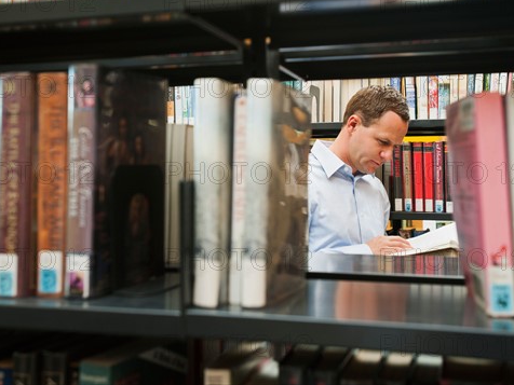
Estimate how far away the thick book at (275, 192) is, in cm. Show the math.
Edge pixels: (280, 81), (272, 305)
True span ≈ 29.9 cm
Span in the image = sqrt((280 - 272)^2 + (305 - 81)^2) = 224 px
Focal length ≈ 580 px
Depth = focal length * true span / span in the image = 580 * 29.9 / 224 = 77.4 cm
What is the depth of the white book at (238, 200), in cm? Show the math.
Edge pixels: (241, 93), (235, 304)
True span ≈ 28.2 cm
Span in the image = sqrt((241 - 235)^2 + (304 - 93)^2) = 211 px
Depth = focal length * true span / span in the image = 580 * 28.2 / 211 = 77.5 cm
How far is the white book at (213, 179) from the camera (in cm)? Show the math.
Edge pixels: (214, 78), (211, 308)
True span ≈ 30.6 cm
Span in the image = sqrt((214 - 211)^2 + (308 - 78)^2) = 230 px
Depth = focal length * true span / span in the image = 580 * 30.6 / 230 = 77.2 cm
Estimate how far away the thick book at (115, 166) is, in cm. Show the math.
Edge pixels: (105, 67), (100, 295)
True span ≈ 33.3 cm
Span in the image = sqrt((105 - 100)^2 + (295 - 67)^2) = 228 px
Depth = focal length * true span / span in the image = 580 * 33.3 / 228 = 84.7 cm
